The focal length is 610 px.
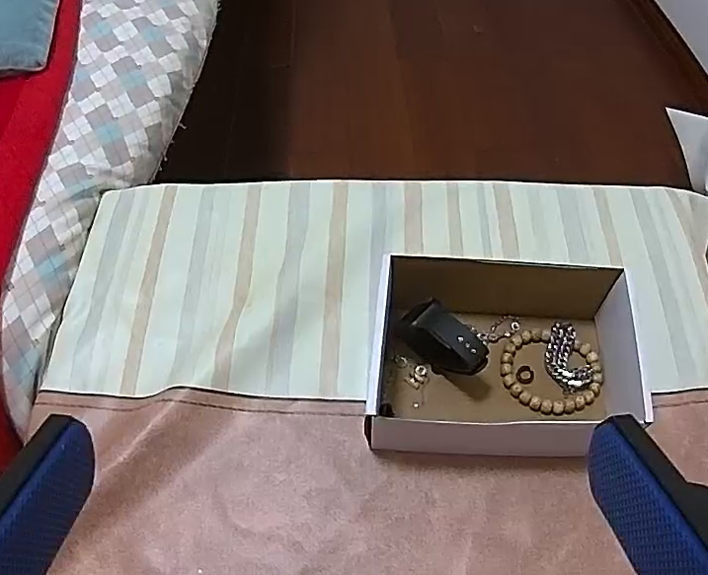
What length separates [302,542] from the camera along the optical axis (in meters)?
0.38

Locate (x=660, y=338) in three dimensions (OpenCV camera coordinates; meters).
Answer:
(0.253, 0.046, 0.456)

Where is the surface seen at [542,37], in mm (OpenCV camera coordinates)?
(489, -633, 1408)

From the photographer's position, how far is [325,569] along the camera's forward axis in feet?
1.22

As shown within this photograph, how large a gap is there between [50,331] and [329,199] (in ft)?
0.89

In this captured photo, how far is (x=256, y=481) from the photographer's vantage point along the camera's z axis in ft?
1.33

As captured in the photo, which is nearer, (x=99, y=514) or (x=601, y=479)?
(x=601, y=479)

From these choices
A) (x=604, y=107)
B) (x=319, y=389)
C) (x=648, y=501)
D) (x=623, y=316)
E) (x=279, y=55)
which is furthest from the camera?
(x=279, y=55)

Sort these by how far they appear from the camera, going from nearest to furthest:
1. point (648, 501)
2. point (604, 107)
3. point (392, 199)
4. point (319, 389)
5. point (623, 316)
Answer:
point (648, 501), point (623, 316), point (319, 389), point (392, 199), point (604, 107)

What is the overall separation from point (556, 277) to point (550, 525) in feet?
0.58

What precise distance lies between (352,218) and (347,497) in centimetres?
23.8

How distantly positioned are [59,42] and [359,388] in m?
0.54

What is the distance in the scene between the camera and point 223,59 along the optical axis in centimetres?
137.6

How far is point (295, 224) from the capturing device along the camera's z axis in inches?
20.81

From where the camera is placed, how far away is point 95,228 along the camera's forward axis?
531 mm

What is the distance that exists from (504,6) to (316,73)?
58.7 centimetres

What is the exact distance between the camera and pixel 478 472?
406mm

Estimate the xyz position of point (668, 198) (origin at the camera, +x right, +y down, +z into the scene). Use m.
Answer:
(0.310, -0.083, 0.536)

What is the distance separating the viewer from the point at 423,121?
1236mm

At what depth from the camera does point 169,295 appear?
49.1 centimetres

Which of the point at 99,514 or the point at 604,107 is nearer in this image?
the point at 99,514

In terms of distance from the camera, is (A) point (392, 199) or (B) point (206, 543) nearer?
(B) point (206, 543)

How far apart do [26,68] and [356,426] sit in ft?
1.75
